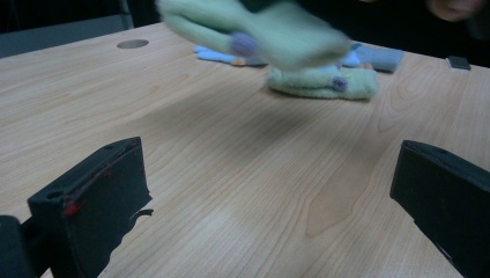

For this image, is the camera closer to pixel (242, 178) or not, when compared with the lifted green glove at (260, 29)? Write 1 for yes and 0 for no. 0
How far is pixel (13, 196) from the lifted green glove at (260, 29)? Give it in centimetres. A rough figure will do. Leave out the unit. 19
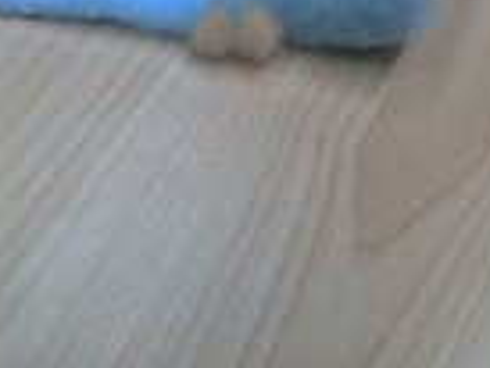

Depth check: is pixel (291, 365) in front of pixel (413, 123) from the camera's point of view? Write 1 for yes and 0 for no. 1
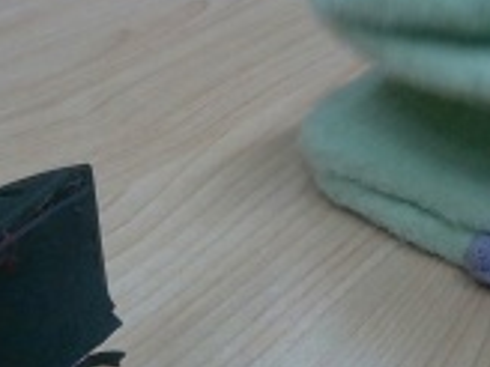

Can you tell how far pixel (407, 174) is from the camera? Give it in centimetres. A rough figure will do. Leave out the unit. 17
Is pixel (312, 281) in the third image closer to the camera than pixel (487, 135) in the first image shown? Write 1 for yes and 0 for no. 1
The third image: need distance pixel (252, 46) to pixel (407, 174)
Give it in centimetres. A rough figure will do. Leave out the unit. 13
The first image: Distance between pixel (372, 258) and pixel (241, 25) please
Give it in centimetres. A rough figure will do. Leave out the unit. 15
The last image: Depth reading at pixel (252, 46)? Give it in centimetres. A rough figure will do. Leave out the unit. 28
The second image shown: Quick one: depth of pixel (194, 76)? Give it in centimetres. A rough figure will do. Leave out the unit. 16
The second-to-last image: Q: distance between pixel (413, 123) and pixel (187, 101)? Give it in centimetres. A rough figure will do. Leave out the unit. 5
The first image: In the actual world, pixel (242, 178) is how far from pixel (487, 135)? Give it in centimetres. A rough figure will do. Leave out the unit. 22
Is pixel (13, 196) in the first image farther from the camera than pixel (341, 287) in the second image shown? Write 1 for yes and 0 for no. 1
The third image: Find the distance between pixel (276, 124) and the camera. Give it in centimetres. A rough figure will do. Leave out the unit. 23
